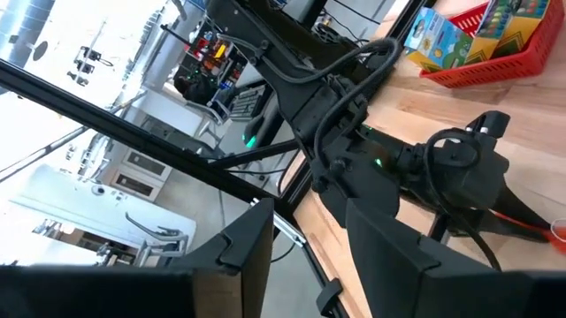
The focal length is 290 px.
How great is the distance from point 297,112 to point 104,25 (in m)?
4.202

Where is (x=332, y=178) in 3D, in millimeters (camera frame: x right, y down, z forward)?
(42, 15, 247)

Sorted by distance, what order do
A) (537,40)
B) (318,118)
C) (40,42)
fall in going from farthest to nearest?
(40,42) → (537,40) → (318,118)

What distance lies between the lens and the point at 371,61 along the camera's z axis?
0.660 metres

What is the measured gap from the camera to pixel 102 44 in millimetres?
3538

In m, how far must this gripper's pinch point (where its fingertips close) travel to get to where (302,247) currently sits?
0.522

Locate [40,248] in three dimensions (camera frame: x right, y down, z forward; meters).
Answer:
(-2.871, 1.038, 3.364)

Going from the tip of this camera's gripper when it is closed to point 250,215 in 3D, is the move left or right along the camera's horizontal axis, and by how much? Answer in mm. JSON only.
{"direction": "left", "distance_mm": 21}

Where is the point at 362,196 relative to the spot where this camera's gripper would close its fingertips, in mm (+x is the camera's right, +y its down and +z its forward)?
(55, 11, 128)

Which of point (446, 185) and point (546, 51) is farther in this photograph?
point (546, 51)

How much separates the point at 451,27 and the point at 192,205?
4160 mm

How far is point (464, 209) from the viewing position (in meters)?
0.269

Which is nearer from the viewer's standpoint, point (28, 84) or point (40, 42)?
point (28, 84)

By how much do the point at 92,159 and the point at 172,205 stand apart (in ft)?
4.108

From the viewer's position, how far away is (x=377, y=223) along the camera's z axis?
81mm

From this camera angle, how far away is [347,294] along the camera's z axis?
450 millimetres

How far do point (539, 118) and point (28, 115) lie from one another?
170.59 inches

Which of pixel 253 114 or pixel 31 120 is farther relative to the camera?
pixel 31 120

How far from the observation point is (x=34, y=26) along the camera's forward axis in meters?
2.666

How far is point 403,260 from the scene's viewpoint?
6.4 cm

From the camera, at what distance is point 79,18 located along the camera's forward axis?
3387 millimetres

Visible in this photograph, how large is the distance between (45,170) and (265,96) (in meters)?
3.767

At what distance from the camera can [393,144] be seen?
28.5 cm

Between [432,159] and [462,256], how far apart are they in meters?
0.209

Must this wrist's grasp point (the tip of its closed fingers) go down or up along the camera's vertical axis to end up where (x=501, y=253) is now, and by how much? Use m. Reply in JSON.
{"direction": "down", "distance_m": 0.080}

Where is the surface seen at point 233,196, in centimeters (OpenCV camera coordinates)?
(-11.3, 8.2, 65.8)

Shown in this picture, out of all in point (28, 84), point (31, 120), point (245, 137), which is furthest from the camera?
point (31, 120)
